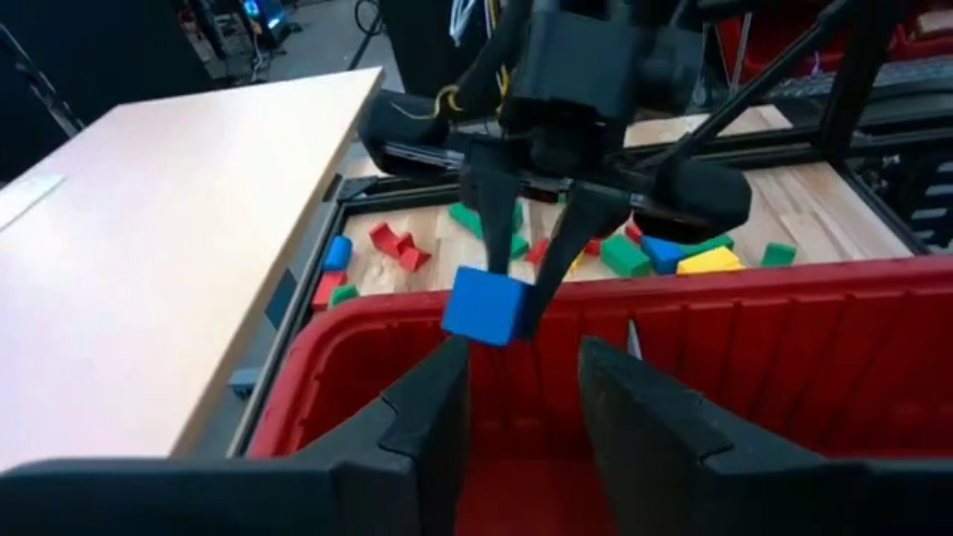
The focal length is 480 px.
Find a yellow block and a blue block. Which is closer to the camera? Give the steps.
Yellow block: at (709, 258), depth ≈ 54.0 cm
Blue block: at (484, 304), depth ≈ 21.9 cm
Comparison: 21.9 < 54.0
Answer: blue block
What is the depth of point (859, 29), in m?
0.566
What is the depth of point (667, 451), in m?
0.067
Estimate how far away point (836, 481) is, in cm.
3.9
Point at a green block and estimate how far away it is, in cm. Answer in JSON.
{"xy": [779, 252], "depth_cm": 54.3}
